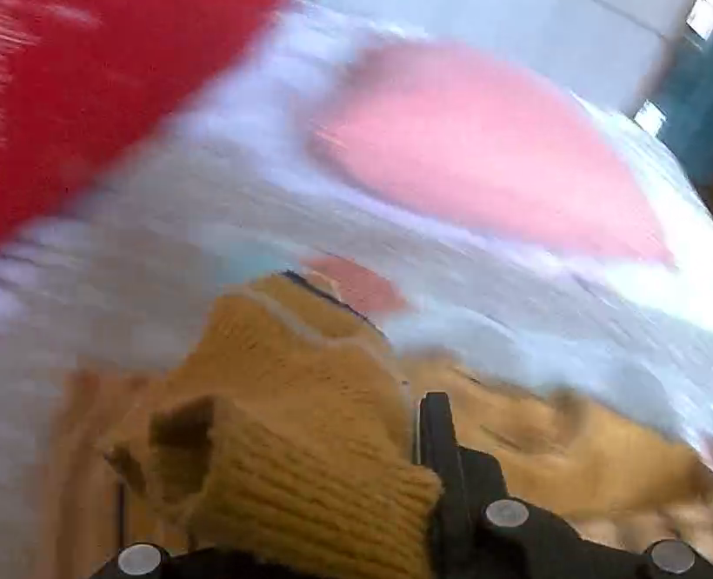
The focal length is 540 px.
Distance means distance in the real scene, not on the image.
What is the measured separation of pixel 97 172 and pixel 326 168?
276 mm

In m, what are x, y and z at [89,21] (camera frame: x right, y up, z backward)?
(-0.226, 0.216, -0.360)

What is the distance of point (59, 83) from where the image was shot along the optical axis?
33.8 centimetres

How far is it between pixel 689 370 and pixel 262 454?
0.586 metres

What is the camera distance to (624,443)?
38.6 centimetres

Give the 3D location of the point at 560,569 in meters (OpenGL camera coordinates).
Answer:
(0.027, -0.039, -0.063)

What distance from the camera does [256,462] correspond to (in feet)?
0.225

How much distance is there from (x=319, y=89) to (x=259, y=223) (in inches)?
15.54

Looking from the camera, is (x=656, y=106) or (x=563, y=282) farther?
(x=656, y=106)

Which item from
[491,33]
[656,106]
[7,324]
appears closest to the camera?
[7,324]

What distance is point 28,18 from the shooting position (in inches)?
12.00

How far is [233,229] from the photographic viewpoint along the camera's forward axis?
46.7 centimetres

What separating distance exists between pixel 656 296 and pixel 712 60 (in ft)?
9.151

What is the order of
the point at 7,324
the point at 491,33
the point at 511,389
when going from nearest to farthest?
the point at 7,324 → the point at 511,389 → the point at 491,33

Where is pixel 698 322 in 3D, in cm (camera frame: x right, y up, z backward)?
(43.9, -4.7, -58.7)

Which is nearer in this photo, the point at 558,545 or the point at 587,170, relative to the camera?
the point at 558,545

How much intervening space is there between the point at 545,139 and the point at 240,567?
54.0cm

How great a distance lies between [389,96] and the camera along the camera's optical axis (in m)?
0.508

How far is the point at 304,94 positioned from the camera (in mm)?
760

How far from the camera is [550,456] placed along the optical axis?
14.43 inches

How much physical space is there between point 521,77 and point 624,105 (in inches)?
68.42

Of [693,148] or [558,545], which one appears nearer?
[558,545]

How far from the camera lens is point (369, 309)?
447mm
